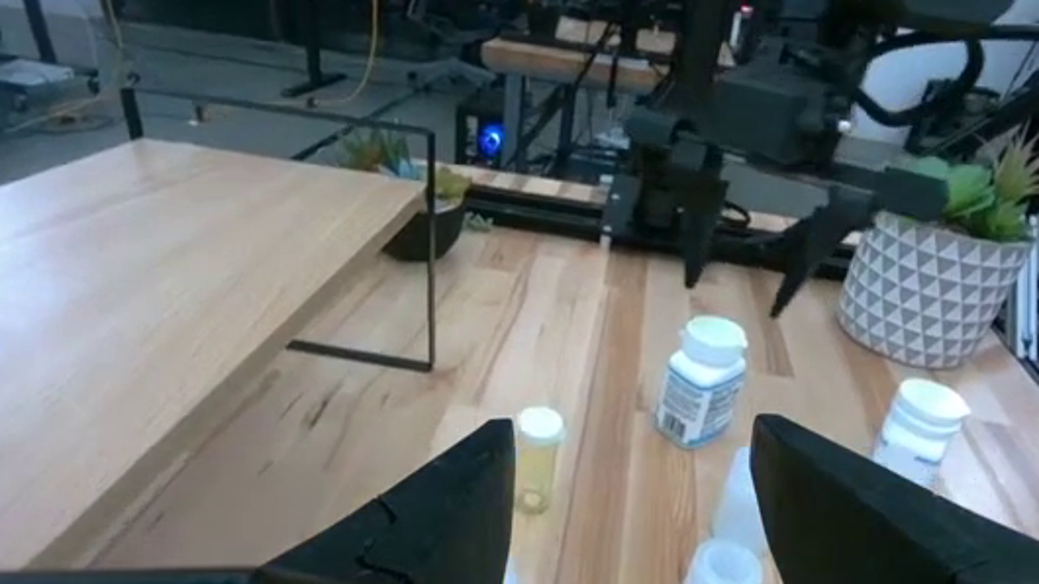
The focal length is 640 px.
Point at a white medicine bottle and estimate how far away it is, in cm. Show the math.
Pixel: (706, 371)
Edges: (686, 447), (719, 318)
Apparent size = sqrt((719 - 686)^2 + (447 - 318)^2) = 133 px
Physical size ≈ 9.3 cm
Distance = focal length * physical size / apparent size = 640 * 9.3 / 133 = 44.8 cm
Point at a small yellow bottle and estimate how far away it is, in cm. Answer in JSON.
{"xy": [540, 424], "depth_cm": 35.1}
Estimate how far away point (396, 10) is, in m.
4.470
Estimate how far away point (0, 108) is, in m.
3.204
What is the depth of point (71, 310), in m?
0.241
